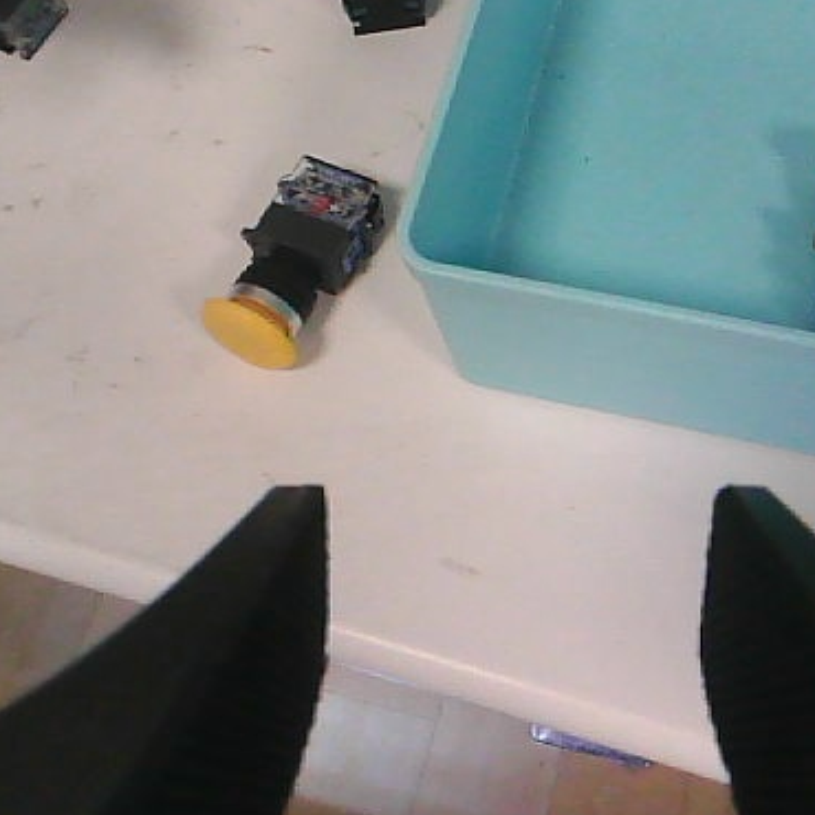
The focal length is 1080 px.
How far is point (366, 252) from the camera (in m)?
0.43
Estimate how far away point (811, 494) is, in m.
0.39
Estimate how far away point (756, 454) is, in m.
0.40
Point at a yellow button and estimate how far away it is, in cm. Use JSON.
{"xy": [245, 327], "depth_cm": 39.2}
